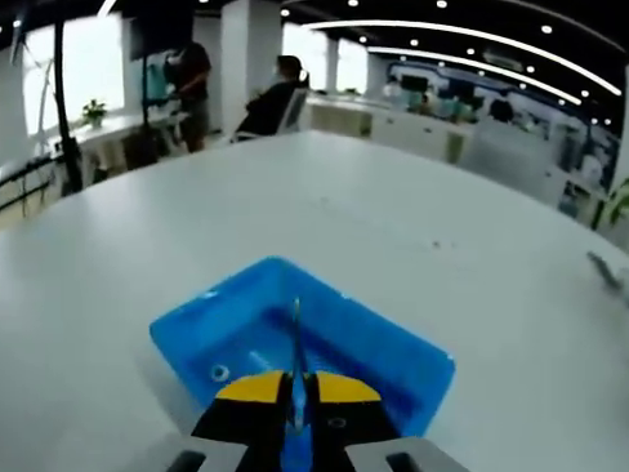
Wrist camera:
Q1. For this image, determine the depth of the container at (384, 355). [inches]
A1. 7.1 inches

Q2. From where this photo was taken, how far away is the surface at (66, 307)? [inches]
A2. 7.9 inches

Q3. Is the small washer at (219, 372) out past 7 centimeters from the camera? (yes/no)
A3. Yes

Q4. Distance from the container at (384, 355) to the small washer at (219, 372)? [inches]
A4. 4.9 inches

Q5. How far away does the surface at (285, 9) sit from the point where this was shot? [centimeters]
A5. 327.1 centimeters

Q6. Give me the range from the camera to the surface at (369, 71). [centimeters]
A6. 527.8 centimeters

